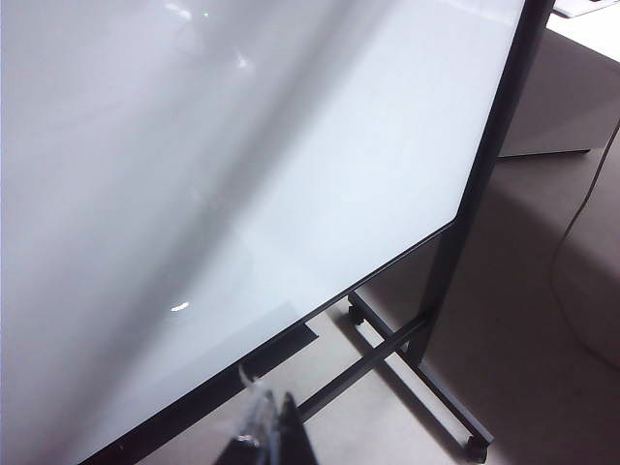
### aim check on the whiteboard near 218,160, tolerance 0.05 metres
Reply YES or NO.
NO

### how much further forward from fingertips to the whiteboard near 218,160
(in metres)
roughly 0.268 metres

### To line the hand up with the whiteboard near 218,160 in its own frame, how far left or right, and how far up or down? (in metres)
0.073 metres to the left, 0.039 metres down

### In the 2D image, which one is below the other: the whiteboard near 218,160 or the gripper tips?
the gripper tips

